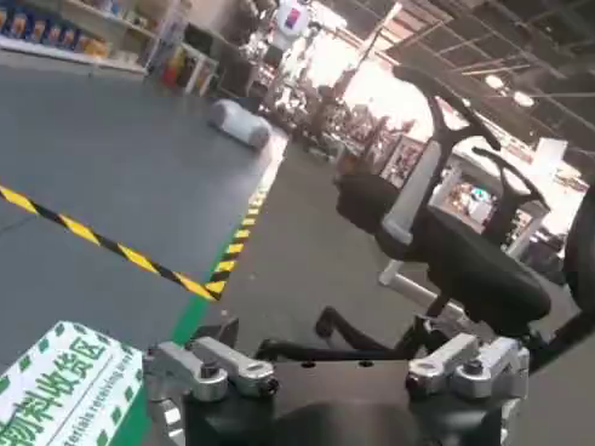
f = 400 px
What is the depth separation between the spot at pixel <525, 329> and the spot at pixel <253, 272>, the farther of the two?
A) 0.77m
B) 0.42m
A
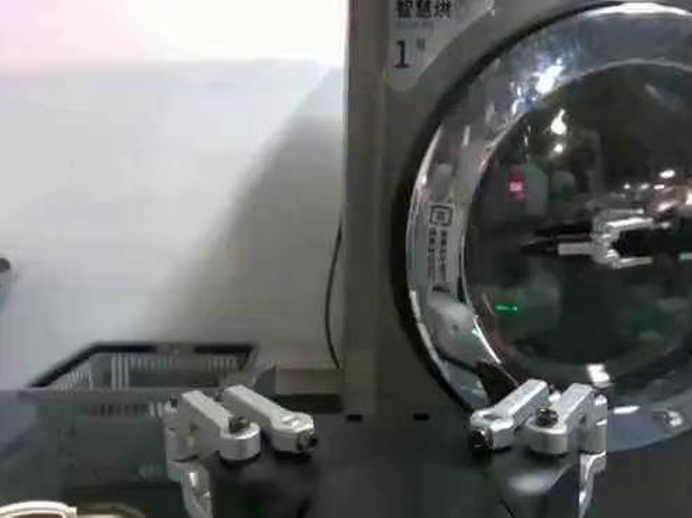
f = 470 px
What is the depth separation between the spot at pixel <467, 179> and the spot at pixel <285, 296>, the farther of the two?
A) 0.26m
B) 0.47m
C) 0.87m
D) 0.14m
C
